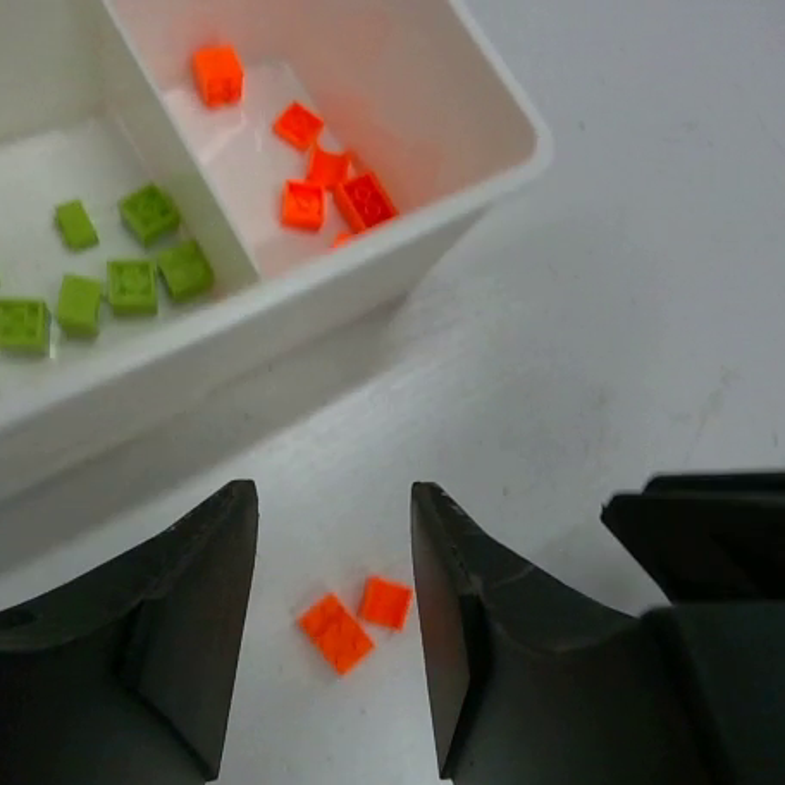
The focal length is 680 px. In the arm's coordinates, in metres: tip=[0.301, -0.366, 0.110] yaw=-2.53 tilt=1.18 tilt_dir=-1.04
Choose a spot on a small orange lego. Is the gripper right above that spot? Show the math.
Small orange lego: pixel (386, 601)
Going straight down, the gripper lands at: (297, 543)
Offset right in the picture ≈ 0.032 m
Offset up in the picture ≈ -0.021 m
Picture right, in the arm's axes = (cos(yaw), sin(yaw)) = (cos(-2.53), sin(-2.53)) = (-0.819, -0.574)
Picture up, in the arm's axes = (-sin(yaw), cos(yaw)) = (0.574, -0.819)
Move = offset right · picture right + offset up · picture up = 0.032 · (-0.819, -0.574) + (-0.021) · (0.574, -0.819) = (-0.038, -0.001) m
Target = tip + move = (0.301, -0.366) + (-0.038, -0.001) = (0.263, -0.367) m
Distance to move = √((-0.038)² + (-0.001)²) = 0.038 m
Lined up (within 0.02 m)? 0.038 ≥ 0.02, so no
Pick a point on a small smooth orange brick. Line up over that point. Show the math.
Small smooth orange brick: pixel (305, 202)
Going straight down, the gripper lands at: (297, 543)
Offset right in the picture ≈ -0.002 m
Offset up in the picture ≈ 0.133 m
Picture right, in the arm's axes = (cos(yaw), sin(yaw)) = (cos(-2.53), sin(-2.53)) = (-0.819, -0.574)
Picture up, in the arm's axes = (-sin(yaw), cos(yaw)) = (0.574, -0.819)
Move = offset right · picture right + offset up · picture up = -0.002 · (-0.819, -0.574) + 0.133 · (0.574, -0.819) = (0.078, -0.108) m
Target = tip + move = (0.301, -0.366) + (0.078, -0.108) = (0.379, -0.474) m
Distance to move = √(0.078² + (-0.108)²) = 0.133 m
Lined up to begin with (within 0.02 m)? 0.133 ≥ 0.02, so no
